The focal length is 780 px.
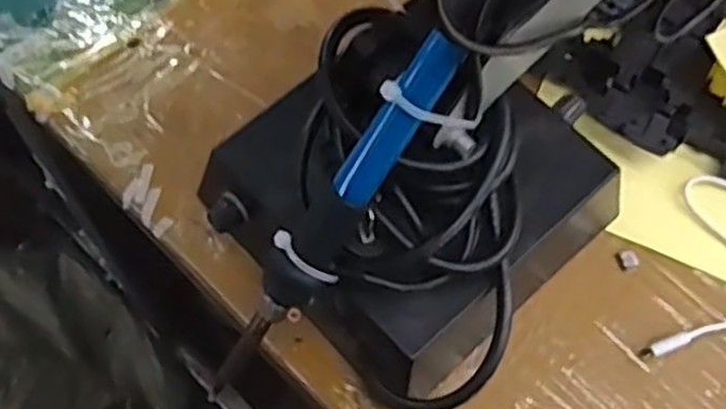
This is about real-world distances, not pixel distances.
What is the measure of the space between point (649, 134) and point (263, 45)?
7.89 inches

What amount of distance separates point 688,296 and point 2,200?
0.92m

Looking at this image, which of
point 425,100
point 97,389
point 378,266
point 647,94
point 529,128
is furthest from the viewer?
point 97,389

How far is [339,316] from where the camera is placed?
31.2cm

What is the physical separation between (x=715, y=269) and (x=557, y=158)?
0.10 meters

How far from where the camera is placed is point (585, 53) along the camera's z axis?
1.342 feet

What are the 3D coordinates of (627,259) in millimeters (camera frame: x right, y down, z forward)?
(123, 26, 365)

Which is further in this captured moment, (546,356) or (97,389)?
(97,389)

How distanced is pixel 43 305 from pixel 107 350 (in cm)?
8.9

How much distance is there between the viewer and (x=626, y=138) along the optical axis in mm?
375

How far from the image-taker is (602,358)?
1.131ft

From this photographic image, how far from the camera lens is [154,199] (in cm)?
36.8

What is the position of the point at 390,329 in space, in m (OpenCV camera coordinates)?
(0.011, 0.048, 0.297)

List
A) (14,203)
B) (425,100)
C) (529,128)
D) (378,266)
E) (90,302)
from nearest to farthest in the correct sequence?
1. (425,100)
2. (378,266)
3. (529,128)
4. (90,302)
5. (14,203)

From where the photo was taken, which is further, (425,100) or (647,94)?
(647,94)

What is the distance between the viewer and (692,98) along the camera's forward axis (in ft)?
1.30

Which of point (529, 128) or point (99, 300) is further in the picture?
point (99, 300)

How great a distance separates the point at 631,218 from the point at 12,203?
2.940 ft

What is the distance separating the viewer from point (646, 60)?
40.3 cm

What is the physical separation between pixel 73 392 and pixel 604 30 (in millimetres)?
606

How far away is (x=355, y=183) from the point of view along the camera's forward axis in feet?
0.88

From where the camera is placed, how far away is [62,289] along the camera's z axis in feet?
2.88

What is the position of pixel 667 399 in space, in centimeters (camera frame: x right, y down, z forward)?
(13.2, 8.5, 33.8)
